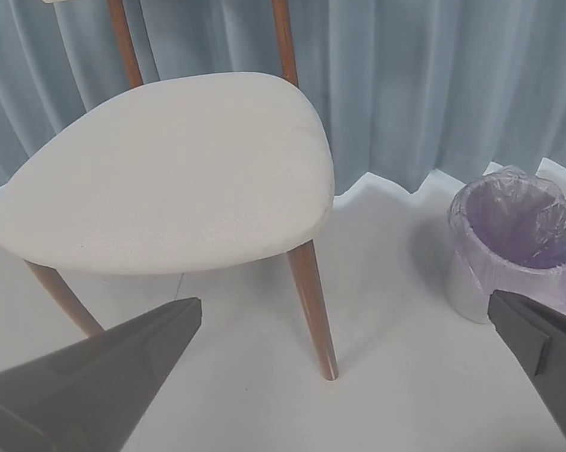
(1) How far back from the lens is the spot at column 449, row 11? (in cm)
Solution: Approximately 45.9 cm.
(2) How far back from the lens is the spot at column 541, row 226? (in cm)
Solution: Approximately 44.9 cm.
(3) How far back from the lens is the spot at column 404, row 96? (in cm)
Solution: Approximately 61.9 cm.
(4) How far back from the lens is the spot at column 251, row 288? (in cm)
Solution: Approximately 72.3 cm.
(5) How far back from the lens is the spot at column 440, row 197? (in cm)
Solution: Approximately 80.3 cm.
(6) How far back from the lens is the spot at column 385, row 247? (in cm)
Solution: Approximately 73.4 cm.
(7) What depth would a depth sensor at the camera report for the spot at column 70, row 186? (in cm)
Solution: That's 30.3 cm.
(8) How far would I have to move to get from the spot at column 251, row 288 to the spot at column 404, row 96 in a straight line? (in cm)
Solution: Estimated: 56.3 cm.
